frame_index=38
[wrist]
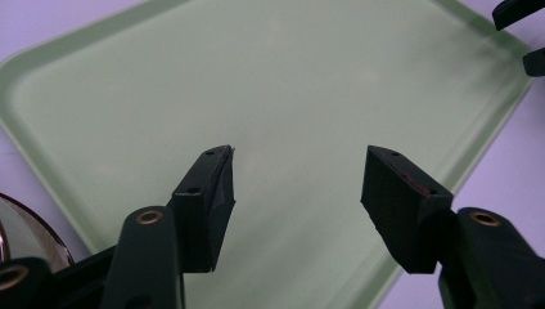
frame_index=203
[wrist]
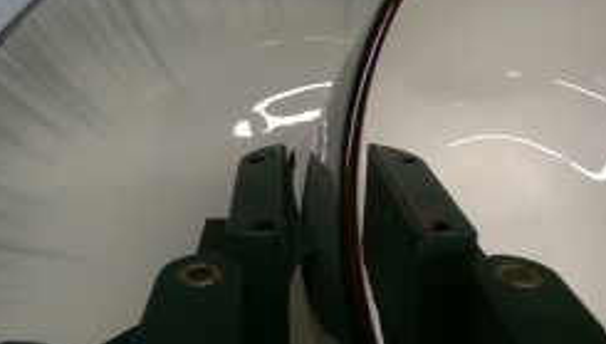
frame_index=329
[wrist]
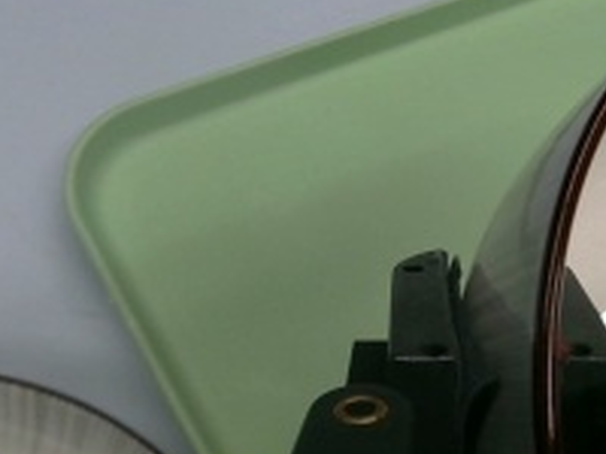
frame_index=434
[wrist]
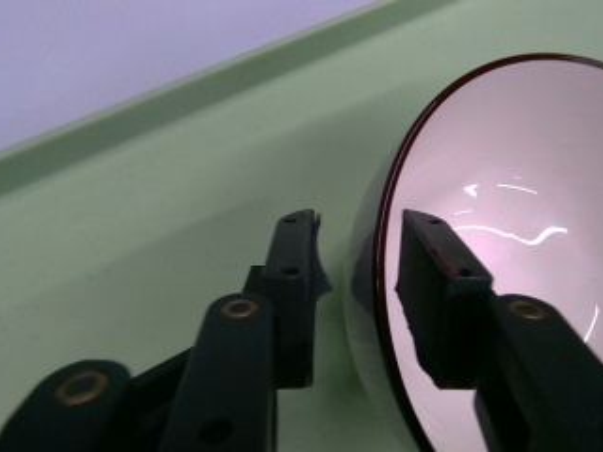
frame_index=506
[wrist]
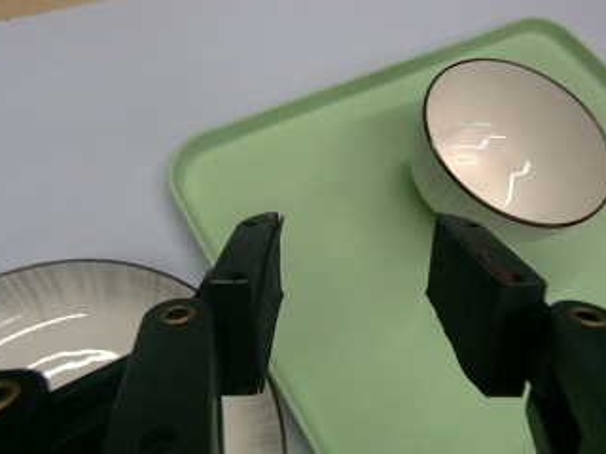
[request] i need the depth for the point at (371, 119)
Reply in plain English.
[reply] It's about 29.8 centimetres away.
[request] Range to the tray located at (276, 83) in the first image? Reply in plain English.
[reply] It's about 21.8 centimetres away.
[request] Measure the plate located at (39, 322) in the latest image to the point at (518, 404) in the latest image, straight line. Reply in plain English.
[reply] Just about 25.4 centimetres.
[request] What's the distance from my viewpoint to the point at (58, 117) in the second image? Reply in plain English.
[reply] It's roughly 10.9 centimetres from the lens.
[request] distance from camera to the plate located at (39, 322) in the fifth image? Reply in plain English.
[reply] Depth: 19.8 centimetres.
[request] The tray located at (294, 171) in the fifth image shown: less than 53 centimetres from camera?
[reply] yep
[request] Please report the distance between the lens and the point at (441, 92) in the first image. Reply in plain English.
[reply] About 23.6 centimetres.
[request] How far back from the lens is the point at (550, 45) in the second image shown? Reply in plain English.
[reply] 11.8 centimetres.
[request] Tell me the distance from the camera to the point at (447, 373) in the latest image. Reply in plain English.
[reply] The camera is 22.7 centimetres from the point at (447, 373) in the latest image.
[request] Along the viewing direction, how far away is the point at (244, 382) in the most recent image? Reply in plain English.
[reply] Estimated at 7.9 centimetres.
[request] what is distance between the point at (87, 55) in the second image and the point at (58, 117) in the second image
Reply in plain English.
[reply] I get 1.4 centimetres.
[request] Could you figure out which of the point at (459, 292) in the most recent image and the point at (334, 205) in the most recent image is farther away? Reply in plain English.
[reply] The point at (334, 205) in the most recent image is further.
